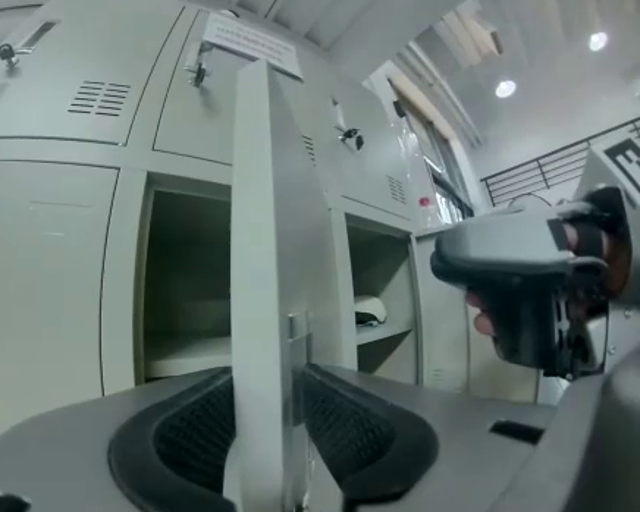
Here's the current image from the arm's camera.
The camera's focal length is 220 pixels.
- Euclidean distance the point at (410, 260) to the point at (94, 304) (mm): 622
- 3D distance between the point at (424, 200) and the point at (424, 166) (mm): 384
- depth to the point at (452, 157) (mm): 5017
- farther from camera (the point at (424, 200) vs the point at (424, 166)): point at (424, 166)
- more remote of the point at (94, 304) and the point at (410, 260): point at (410, 260)
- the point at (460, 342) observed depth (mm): 440
